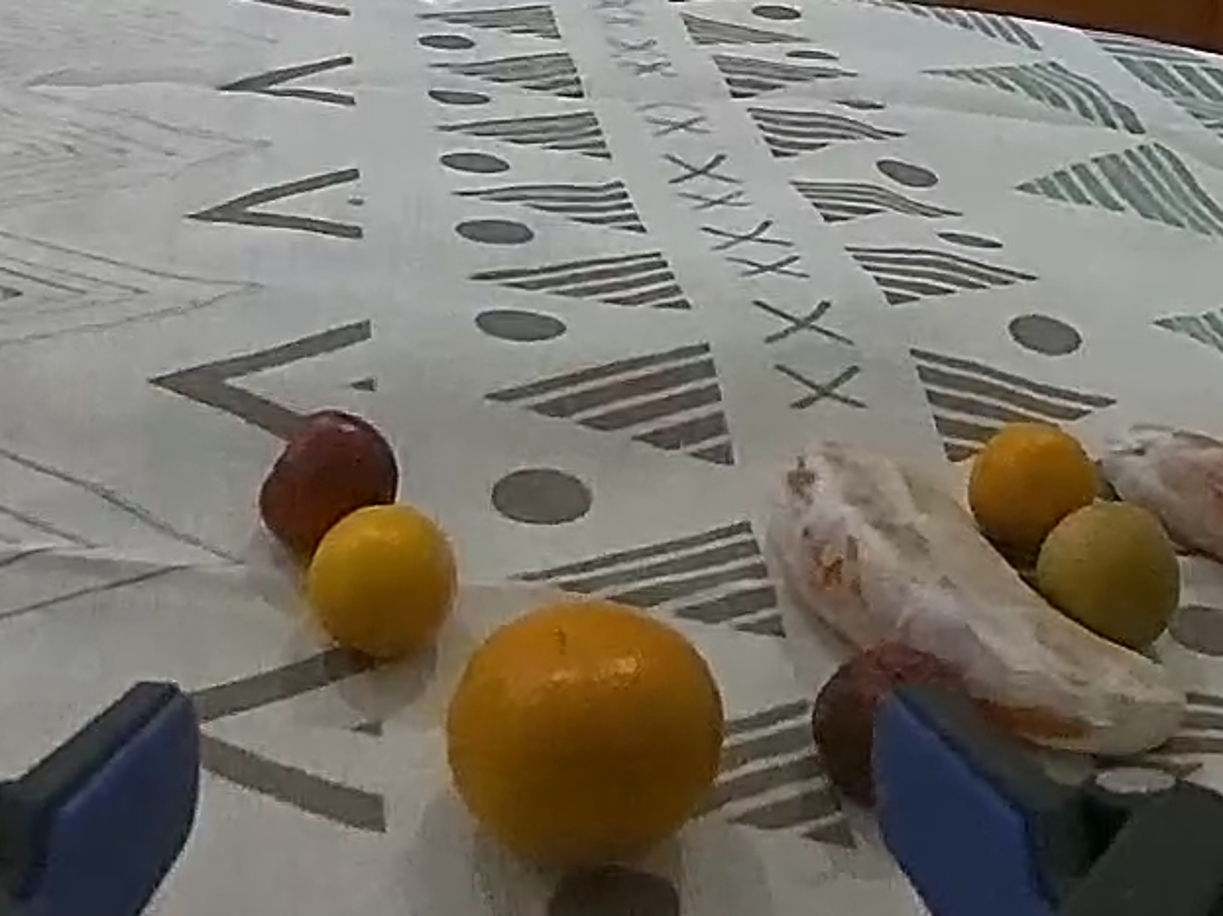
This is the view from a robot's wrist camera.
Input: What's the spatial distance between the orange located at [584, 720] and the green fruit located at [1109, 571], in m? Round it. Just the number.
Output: 0.11
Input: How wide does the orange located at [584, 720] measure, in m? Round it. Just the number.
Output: 0.04
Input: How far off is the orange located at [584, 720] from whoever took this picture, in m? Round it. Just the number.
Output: 0.19
